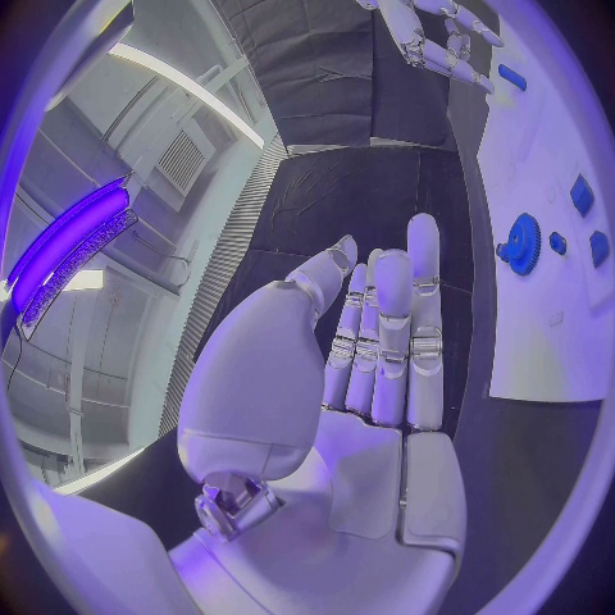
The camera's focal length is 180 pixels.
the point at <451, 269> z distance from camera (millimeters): 654
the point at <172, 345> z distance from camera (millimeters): 1280
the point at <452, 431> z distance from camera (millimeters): 492
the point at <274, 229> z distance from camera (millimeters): 1076
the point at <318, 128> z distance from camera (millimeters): 977
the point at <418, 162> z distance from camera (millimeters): 794
